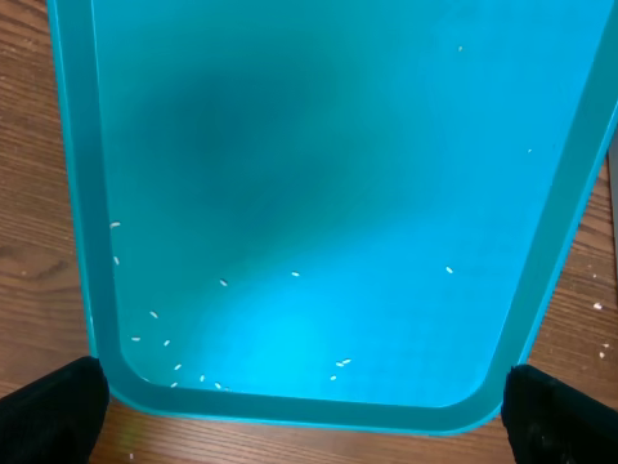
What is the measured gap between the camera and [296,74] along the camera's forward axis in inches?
9.11

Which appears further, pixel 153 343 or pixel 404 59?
pixel 153 343

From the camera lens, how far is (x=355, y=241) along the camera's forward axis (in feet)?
0.89

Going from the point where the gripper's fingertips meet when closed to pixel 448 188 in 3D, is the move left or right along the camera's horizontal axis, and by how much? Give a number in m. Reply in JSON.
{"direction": "right", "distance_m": 0.087}

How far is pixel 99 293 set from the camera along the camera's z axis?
27.2 cm

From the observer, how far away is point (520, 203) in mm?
260

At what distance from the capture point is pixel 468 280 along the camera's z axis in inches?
11.07

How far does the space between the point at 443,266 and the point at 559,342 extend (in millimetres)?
116

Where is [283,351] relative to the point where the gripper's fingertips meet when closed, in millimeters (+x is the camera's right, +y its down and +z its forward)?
(-17, 52, 208)

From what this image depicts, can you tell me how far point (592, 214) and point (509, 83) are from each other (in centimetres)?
10.6

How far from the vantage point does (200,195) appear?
0.26 m

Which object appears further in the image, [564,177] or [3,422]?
[564,177]

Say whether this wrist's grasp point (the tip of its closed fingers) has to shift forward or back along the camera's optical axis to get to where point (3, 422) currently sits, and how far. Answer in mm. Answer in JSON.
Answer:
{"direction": "back", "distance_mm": 31}

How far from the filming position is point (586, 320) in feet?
0.98

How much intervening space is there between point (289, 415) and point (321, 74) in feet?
0.79

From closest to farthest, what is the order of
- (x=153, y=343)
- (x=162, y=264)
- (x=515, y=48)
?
1. (x=515, y=48)
2. (x=162, y=264)
3. (x=153, y=343)

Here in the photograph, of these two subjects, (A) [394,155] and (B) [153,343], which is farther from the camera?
(B) [153,343]

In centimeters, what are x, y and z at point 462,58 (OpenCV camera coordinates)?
(8.4, -9.5, 22.8)

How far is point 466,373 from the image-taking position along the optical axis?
1.025 ft

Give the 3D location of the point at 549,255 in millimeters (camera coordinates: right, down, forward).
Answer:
(153, 15, 266)

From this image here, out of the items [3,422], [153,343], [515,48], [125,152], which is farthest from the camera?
[153,343]

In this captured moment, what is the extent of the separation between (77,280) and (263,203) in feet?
0.47

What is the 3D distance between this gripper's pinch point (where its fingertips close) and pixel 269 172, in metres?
0.17

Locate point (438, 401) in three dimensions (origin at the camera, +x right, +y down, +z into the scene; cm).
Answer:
(10.0, 13.1, 32.3)

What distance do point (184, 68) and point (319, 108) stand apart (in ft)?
0.26

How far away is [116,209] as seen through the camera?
261 mm

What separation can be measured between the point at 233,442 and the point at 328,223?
21.2cm
